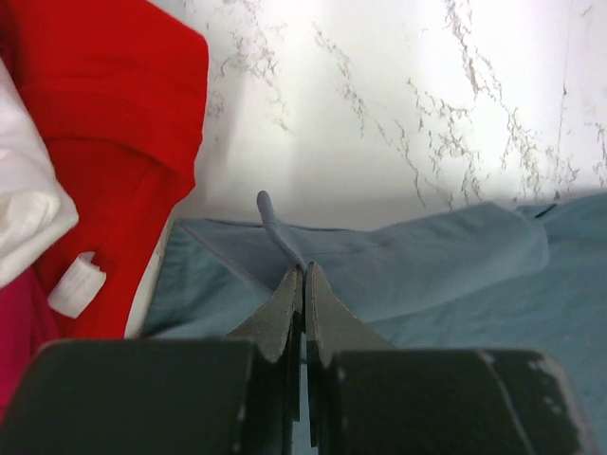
Depth of the white label at (82, 280) from the viewer? [mm]
Answer:
The white label at (82, 280) sits about 167 mm away.
How long is the white label at (82, 280) in reality? [mm]
Answer:
It's about 27 mm long.
Find the true width of the white label at (82, 280). [mm]
Answer:
About 16 mm across.
How far back from the lens is the red t-shirt at (110, 73)? [mm]
Answer:
170 mm or so.
how far is it the red t-shirt at (110, 73) to the white label at (82, 280)
[mm]
Answer:
Around 96 mm.
